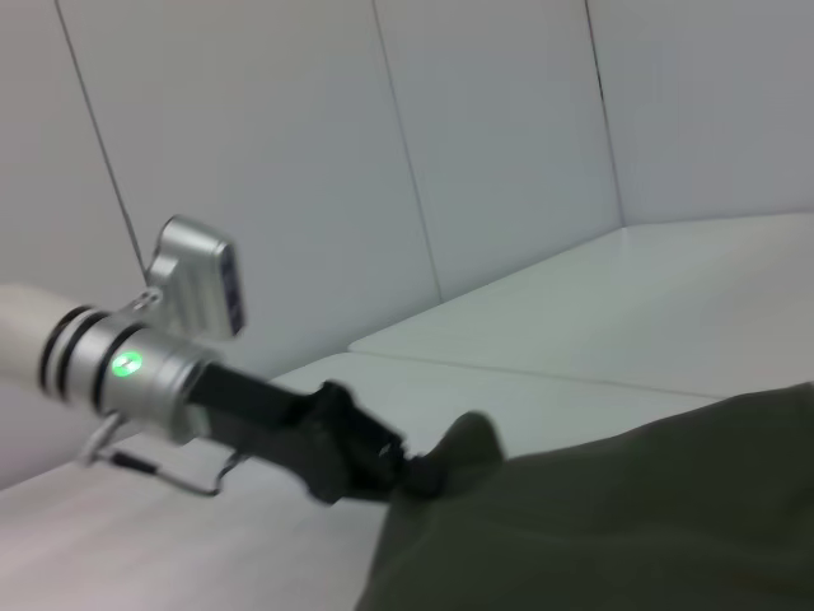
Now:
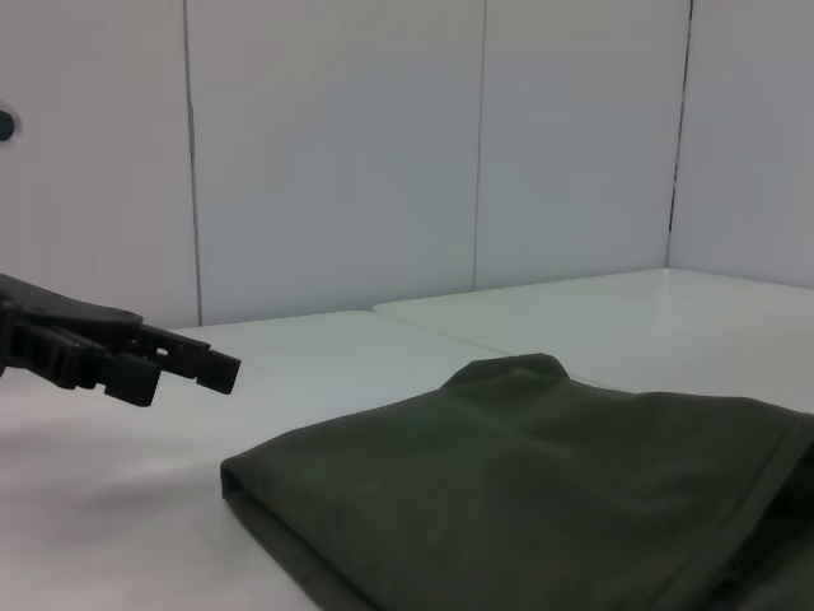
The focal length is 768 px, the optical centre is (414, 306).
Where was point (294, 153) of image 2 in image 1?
[233, 223]
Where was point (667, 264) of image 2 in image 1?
[623, 222]
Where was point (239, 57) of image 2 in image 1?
[156, 151]
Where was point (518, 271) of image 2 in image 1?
[480, 269]
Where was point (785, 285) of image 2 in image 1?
[736, 215]
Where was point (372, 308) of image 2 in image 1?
[347, 348]
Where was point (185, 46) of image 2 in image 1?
[101, 156]
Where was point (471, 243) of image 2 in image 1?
[427, 256]
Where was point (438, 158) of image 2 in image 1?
[373, 187]
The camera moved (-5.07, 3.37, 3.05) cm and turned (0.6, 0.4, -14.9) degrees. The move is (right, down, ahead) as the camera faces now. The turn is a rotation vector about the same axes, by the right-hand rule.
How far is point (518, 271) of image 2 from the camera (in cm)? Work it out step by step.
Match in image 1: (480, 269)
Lens distortion: small
With the camera's turn undone = (480, 269) rotated by (-0.6, -0.4, 14.9) degrees = (481, 294)
Shift in x = 481 - 518 = -37 px
Pixels from centre = 481 - 414 = 67 px
Depth = (focal length · move right - pixels from centre · move ahead) / shift = (768 · (-5.07) - 67 · 3.05) / (-37) = (-3893.76 - 204.35) / (-37) = -4098.11 / (-37) = 110.8 cm
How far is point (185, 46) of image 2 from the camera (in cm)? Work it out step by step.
Match in image 1: (101, 156)
Lens distortion: small
With the camera's turn undone = (101, 156) rotated by (-0.6, -0.4, 14.9) degrees = (144, 88)
Shift in y = 88 - 46 = 42 px
Pixels from centre = 88 - 306 = -218 px
Depth = (focal length · move down - pixels from centre · move ahead) / shift = (768 · 3.37 - (-218) · 3.05) / 42 = (2588.16 - (-664.9)) / 42 = 3253.06 / 42 = 77.5 cm
